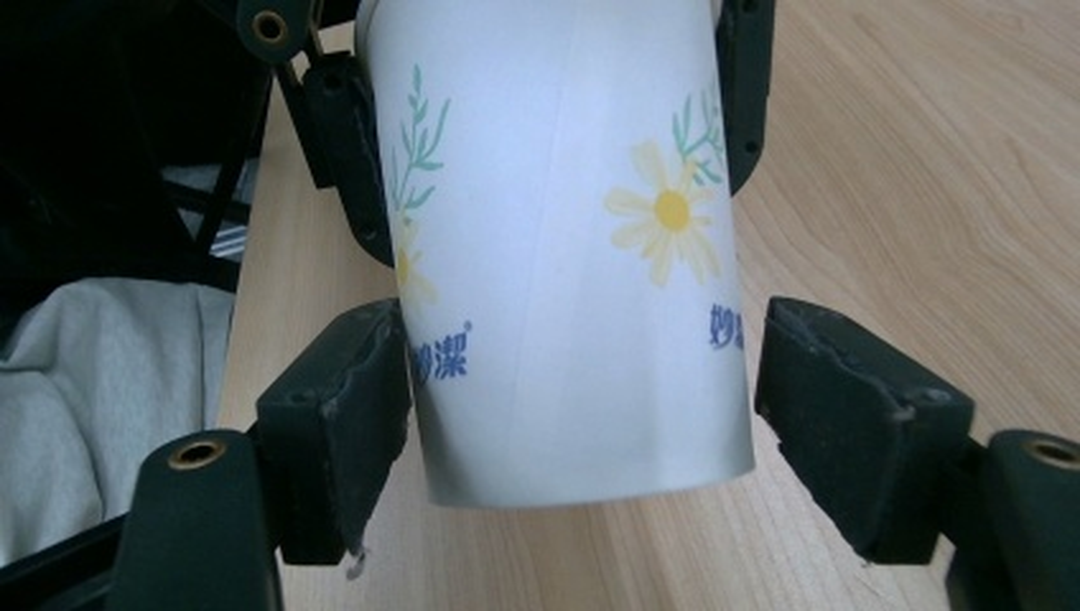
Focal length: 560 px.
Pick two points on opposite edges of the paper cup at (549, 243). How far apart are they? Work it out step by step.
Real size ≈ 5.0 cm
Edges: (396, 259), (730, 226)
Size in the image = √((730 - 396)² + (259 - 226)²) = 336 px
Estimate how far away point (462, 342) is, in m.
0.076
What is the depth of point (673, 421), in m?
0.074
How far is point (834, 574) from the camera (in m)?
0.155
